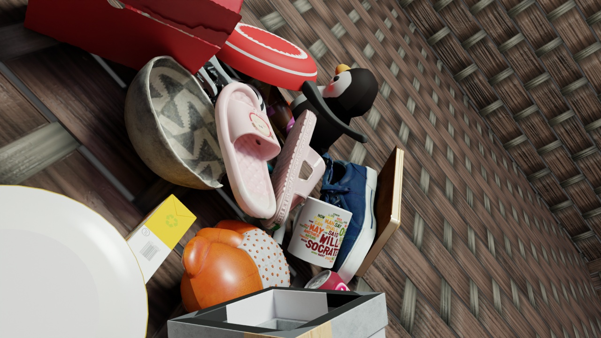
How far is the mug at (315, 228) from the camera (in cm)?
68.4
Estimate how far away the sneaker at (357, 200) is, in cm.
78.0
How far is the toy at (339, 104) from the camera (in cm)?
86.7
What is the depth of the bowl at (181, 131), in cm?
55.5
